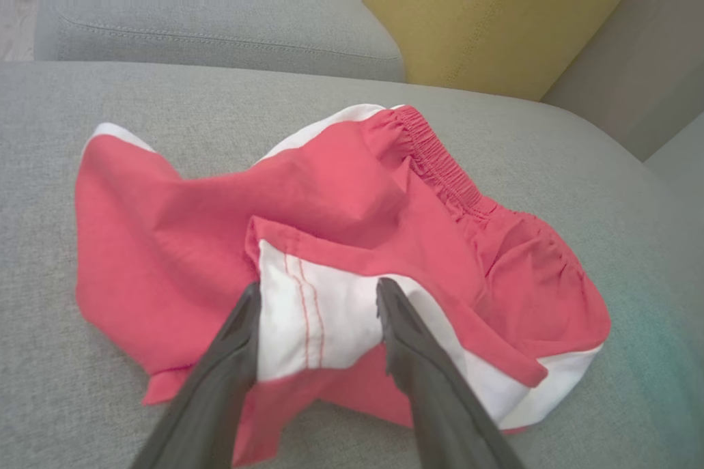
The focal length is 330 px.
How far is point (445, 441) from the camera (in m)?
0.063
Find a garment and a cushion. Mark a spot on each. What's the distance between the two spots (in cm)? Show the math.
Garment: pixel (358, 207), depth ≈ 15.9 cm
Cushion: pixel (301, 36), depth ≈ 48.4 cm
Gap across the image ≈ 30.8 cm
Depth gap = 48.4 - 15.9 = 32.5 cm
Straight-line distance = √(gap across the image² + depth gap²) = √(30.8² + 32.5²) = 44.8 cm
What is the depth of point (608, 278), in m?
0.272
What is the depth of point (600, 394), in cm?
20.9
